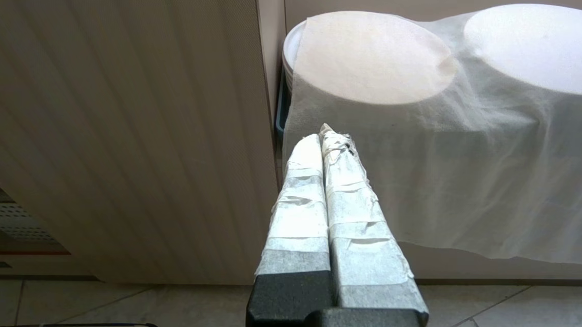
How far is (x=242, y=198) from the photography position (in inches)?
18.92

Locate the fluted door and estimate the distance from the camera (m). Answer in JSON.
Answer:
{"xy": [118, 128], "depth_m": 0.393}

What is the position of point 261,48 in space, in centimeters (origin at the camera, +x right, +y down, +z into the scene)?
(-2.8, -10.9, 30.9)

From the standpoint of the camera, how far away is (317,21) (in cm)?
50.4

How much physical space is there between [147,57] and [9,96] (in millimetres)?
177

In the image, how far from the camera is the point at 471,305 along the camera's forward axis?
0.686m

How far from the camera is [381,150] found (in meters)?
0.416

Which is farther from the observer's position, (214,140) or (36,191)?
(36,191)

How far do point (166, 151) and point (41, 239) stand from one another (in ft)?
1.779

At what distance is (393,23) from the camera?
19.70 inches

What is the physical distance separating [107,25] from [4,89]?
160 millimetres

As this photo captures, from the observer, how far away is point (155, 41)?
31.0cm

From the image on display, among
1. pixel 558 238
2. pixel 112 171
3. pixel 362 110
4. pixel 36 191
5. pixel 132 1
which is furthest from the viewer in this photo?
pixel 558 238

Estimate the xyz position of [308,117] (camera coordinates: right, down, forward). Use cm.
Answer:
(2.2, -5.7, 40.5)

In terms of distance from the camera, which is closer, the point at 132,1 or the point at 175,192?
the point at 132,1

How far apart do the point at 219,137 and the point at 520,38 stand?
451mm

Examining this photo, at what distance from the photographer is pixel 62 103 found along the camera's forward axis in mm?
368

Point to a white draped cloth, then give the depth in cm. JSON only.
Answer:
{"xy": [478, 179], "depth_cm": 44.4}

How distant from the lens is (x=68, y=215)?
53.3cm
